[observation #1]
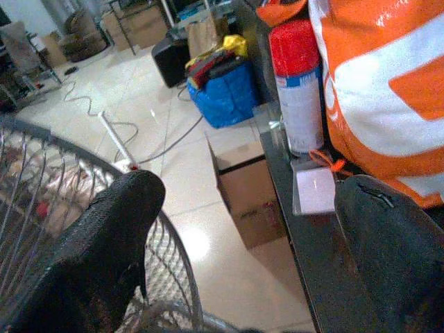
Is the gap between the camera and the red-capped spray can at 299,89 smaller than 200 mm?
No.
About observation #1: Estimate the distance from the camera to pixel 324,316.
307 mm.
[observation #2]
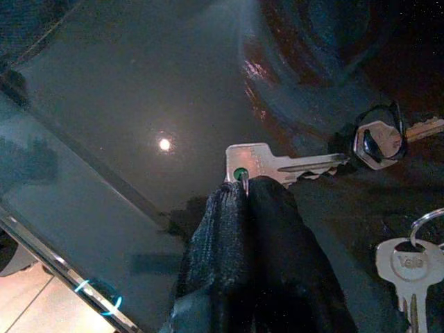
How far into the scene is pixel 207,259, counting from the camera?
61 mm.
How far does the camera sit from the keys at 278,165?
135 mm.
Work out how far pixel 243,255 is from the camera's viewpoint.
61 mm.
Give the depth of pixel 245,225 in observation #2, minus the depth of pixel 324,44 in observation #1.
-231 mm.
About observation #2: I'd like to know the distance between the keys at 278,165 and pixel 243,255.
80 mm.
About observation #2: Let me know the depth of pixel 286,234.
65 mm.
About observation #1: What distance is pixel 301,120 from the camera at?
415 mm.
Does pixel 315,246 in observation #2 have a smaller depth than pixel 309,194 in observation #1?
Yes.
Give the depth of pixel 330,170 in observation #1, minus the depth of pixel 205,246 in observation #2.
369 mm.
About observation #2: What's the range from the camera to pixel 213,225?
70 mm.
